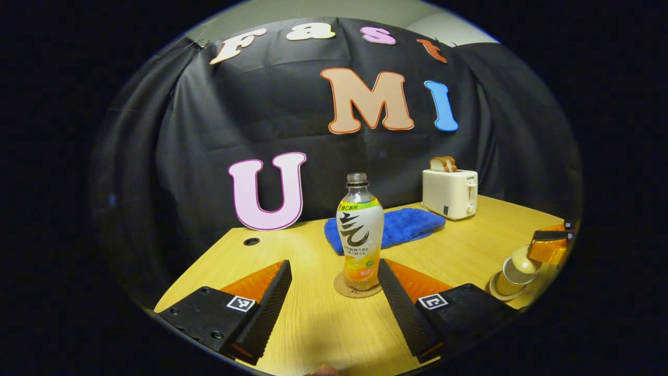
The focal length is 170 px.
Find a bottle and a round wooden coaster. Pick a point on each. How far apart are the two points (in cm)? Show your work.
Bottle: pixel (360, 217), depth: about 17.1 cm
Round wooden coaster: pixel (342, 288), depth: about 22.0 cm
Difference across the image: about 14.0 cm
Depth difference = 22.0 - 17.1 = 4.9 cm
Straight-line distance = sqrt(difference across the image^2 + depth difference^2) = sqrt(14.0^2 + 4.9^2) = 14.8 cm
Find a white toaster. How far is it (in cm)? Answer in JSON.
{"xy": [449, 187], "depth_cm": 39.8}
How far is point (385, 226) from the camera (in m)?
0.397
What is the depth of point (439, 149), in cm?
60.2
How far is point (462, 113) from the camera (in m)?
0.555
